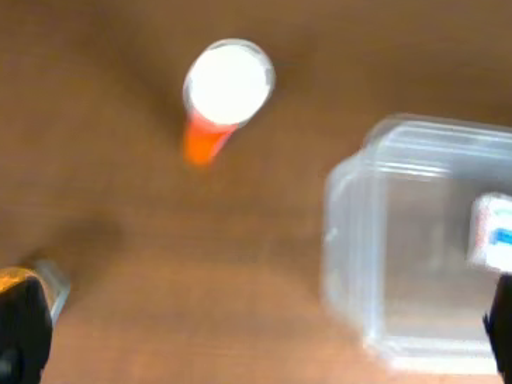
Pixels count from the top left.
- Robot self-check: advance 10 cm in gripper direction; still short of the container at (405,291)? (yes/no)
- yes
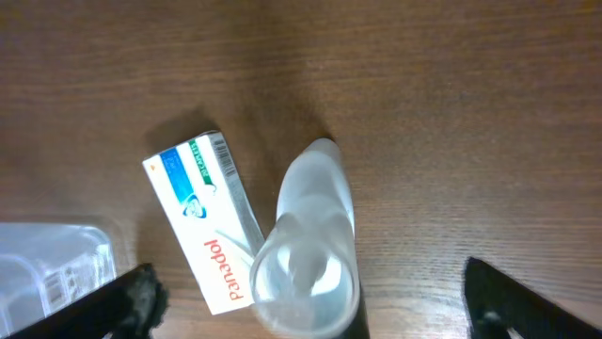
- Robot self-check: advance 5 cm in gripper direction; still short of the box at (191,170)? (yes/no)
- yes
